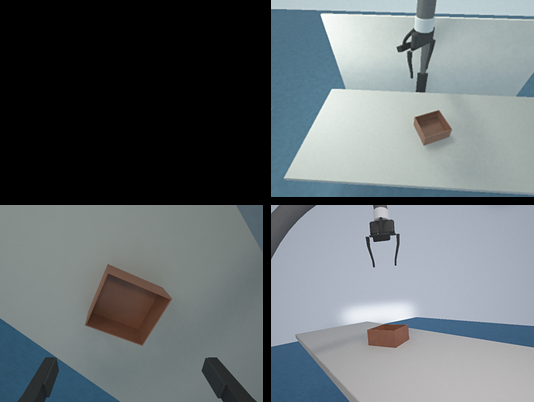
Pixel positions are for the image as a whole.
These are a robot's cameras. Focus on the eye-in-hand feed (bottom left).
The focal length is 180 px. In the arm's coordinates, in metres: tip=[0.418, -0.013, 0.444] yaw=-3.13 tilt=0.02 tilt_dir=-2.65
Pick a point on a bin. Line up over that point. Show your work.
Bin: pixel (127, 305)
Where the gripper would land: (114, 258)
Offset right in the picture: about 0.034 m
Offset up in the picture: about -0.121 m
Picture right, in the arm's axes = (cos(yaw), sin(yaw)) = (cos(-3.13), sin(-3.13)) = (-1.000, -0.012)
Picture up, in the arm's axes = (-sin(yaw), cos(yaw)) = (0.012, -1.000)
Move = offset right * picture right + offset up * picture up = 0.034 * (-1.000, -0.012) + (-0.121) * (0.012, -1.000) = (-0.035, 0.121) m
Goal = tip + move = (0.418, -0.013) + (-0.035, 0.121) = (0.383, 0.108) m
Length of the move = sqrt((-0.035)^2 + 0.121^2) = 0.126 m
Lined up already (within 0.02 m)? 0.126 >= 0.02, so no
